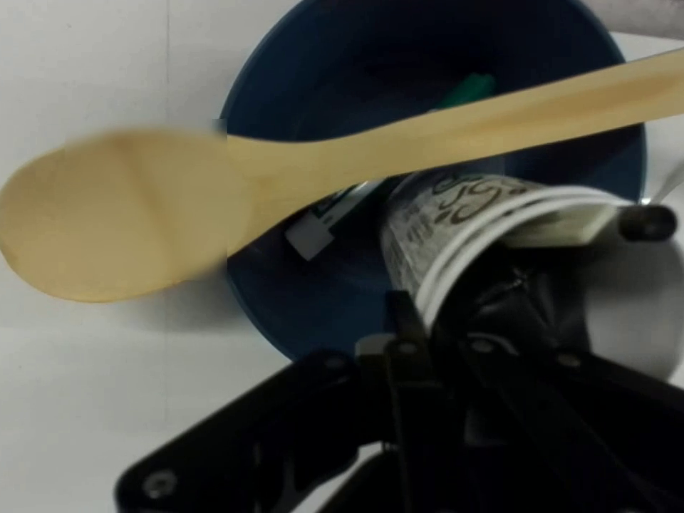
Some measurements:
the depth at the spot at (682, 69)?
19.7cm
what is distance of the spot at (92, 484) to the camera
30.0cm
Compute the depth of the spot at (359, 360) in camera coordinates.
12.9cm
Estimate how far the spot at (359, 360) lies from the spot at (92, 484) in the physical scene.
25.2cm
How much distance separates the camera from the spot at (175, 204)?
18.5cm
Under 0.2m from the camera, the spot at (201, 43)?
no
